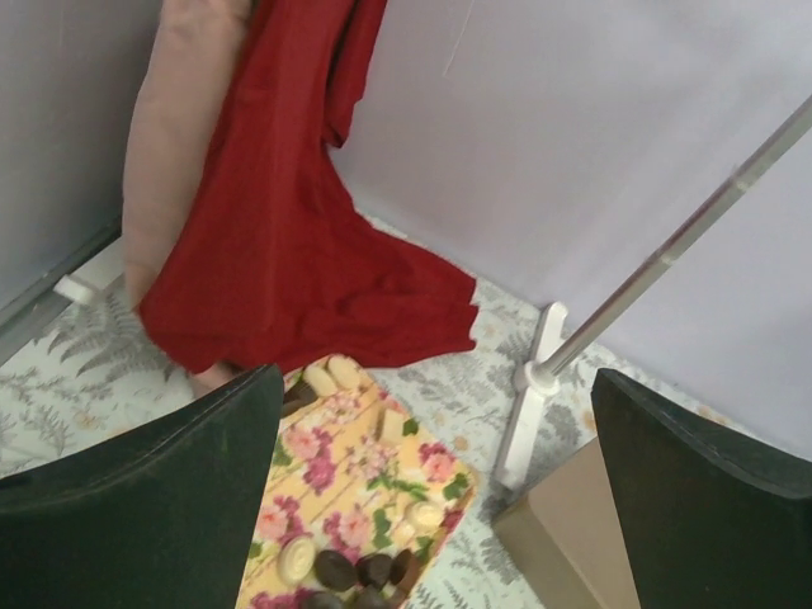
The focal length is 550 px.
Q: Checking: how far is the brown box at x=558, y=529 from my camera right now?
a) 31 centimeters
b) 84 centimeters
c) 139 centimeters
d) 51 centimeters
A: d
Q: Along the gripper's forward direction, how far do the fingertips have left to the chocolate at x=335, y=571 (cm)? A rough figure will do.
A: 4 centimeters
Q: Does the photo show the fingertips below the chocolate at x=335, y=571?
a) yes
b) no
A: b
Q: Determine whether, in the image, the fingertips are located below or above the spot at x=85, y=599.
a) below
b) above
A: b
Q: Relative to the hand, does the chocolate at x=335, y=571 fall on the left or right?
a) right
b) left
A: b
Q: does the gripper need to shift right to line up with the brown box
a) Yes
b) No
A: a
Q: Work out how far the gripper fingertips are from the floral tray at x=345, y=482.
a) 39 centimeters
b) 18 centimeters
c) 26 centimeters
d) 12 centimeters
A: a
